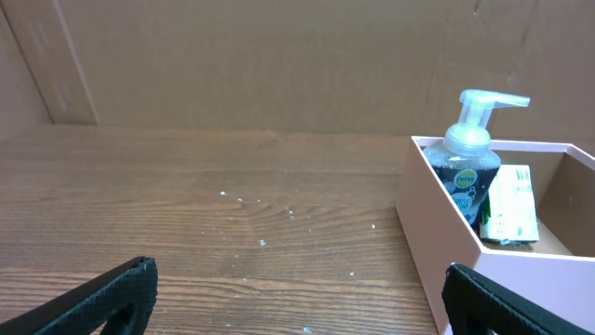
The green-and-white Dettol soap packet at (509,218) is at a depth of 33.3 centimeters.
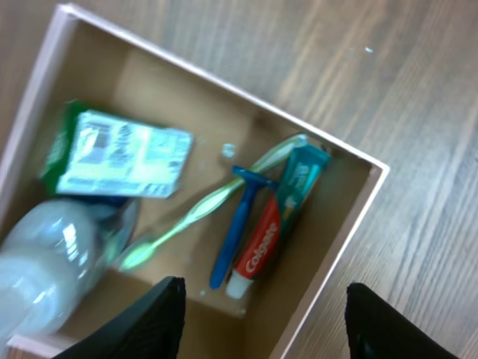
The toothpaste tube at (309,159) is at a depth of 26.8 centimeters.
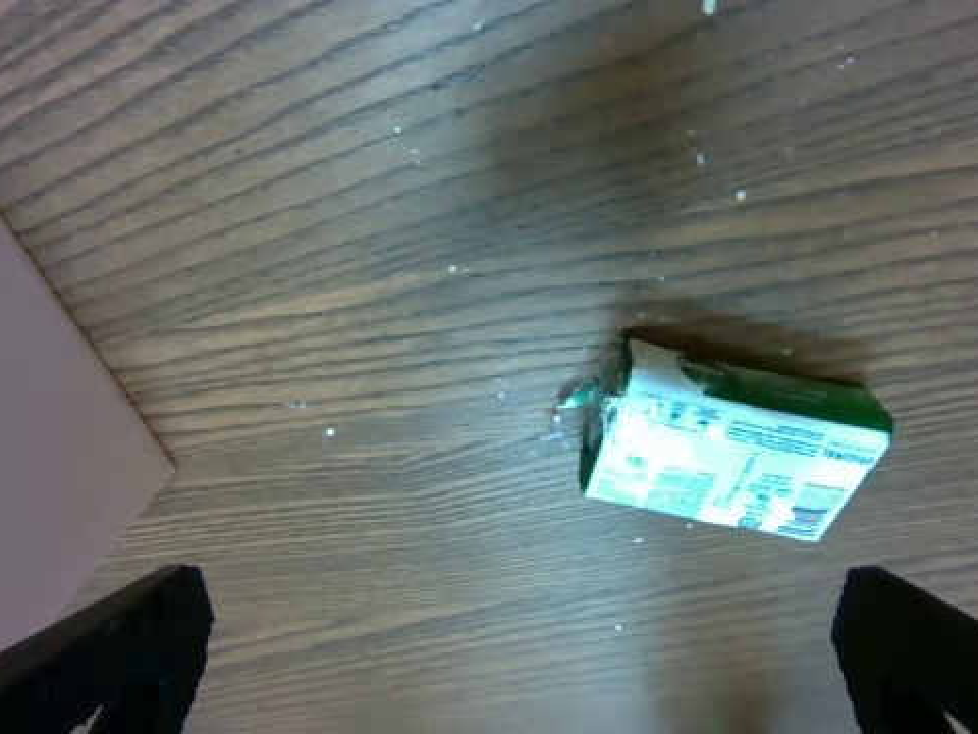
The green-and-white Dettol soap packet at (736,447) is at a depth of 20.8 centimeters.
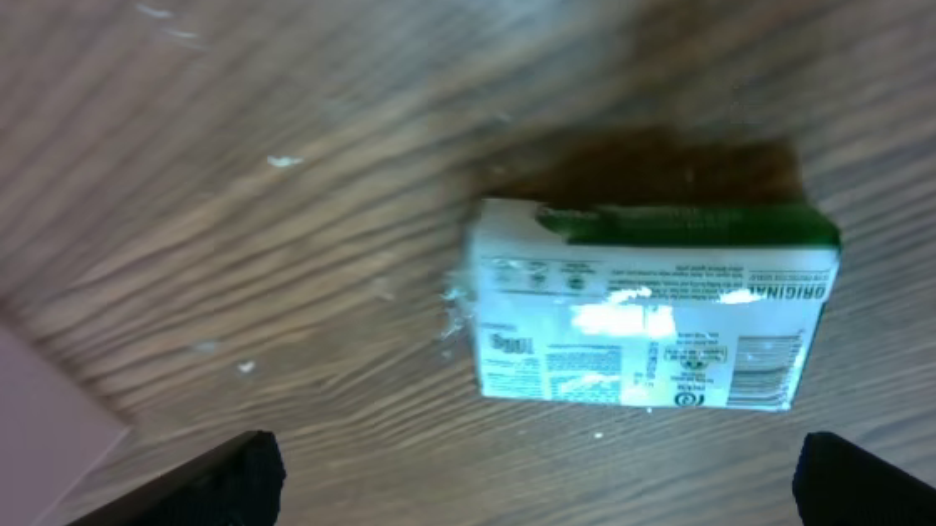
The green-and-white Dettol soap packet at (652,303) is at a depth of 12.8 centimeters.
